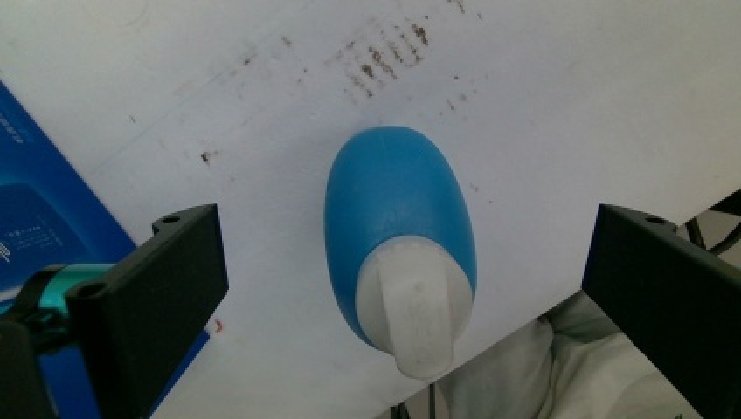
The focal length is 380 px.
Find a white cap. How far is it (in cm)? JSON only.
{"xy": [415, 294], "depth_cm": 9.7}
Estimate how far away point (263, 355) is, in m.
0.31
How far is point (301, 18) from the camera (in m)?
0.26
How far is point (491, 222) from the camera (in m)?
0.29
